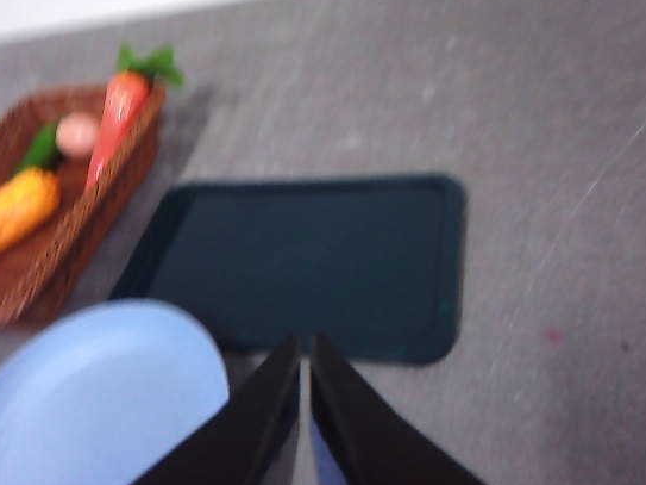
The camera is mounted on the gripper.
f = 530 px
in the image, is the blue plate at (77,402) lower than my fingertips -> Yes.
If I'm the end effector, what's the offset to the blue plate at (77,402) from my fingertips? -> Left: 159 millimetres, then down: 185 millimetres, then forward: 205 millimetres.
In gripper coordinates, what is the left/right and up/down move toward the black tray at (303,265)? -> Right: 1 millimetre, then down: 105 millimetres.
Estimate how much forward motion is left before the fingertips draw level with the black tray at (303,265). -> 258 millimetres.
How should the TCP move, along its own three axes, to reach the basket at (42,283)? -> Shift 189 millimetres to the left, 112 millimetres down and 244 millimetres forward.
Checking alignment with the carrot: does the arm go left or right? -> Left.
